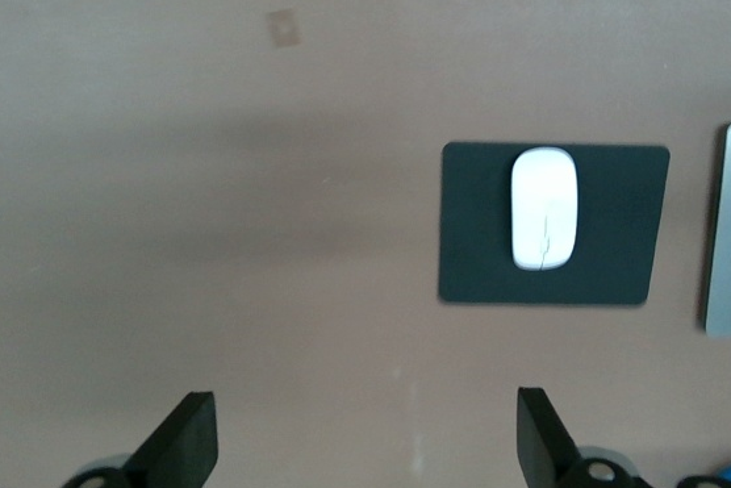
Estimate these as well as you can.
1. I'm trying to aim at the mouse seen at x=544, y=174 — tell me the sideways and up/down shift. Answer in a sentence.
Move 13.9 cm to the right and 6.4 cm up to align with the mouse seen at x=544, y=174.
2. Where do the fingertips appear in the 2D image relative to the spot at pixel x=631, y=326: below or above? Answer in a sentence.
The fingertips appear below the spot at pixel x=631, y=326 in the 2D image.
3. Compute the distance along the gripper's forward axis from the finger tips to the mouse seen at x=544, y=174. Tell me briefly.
30.0 cm from the fingertips.
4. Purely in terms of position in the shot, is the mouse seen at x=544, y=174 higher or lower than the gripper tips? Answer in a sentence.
In the shot, the mouse seen at x=544, y=174 appears higher than the gripper tips.
